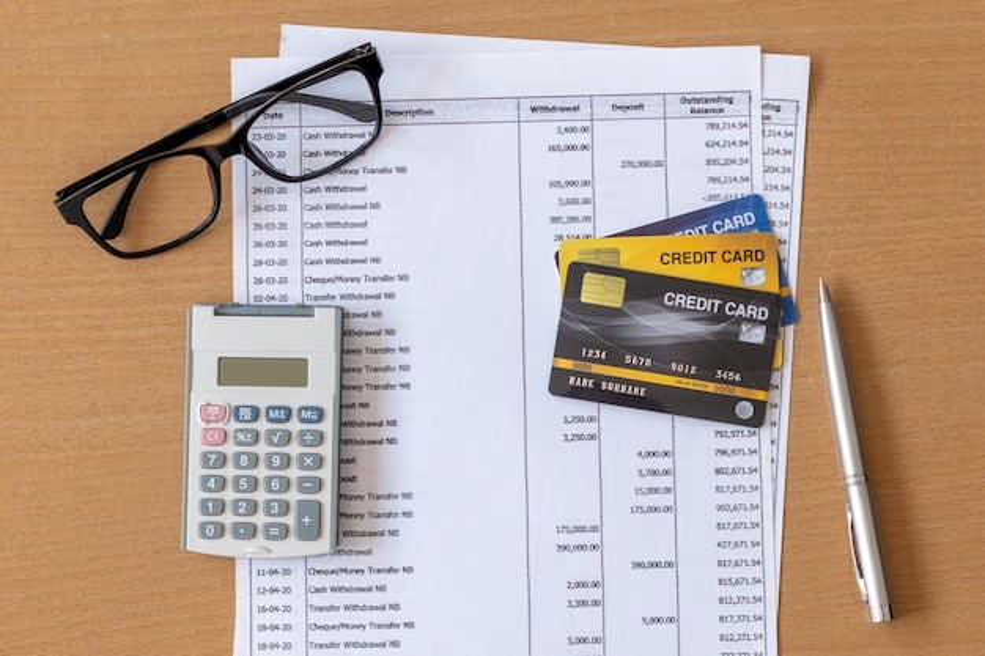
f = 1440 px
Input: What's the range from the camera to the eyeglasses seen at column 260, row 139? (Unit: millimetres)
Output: 579 millimetres
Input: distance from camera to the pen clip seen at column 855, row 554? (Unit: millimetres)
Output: 573 millimetres
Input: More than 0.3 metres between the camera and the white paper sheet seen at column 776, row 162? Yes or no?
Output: Yes
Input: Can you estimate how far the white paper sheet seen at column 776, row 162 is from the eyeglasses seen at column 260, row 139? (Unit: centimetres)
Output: 20.7 centimetres
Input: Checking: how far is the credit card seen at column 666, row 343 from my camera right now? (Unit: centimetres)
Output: 57.4 centimetres
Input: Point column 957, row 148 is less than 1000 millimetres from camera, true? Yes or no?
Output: Yes
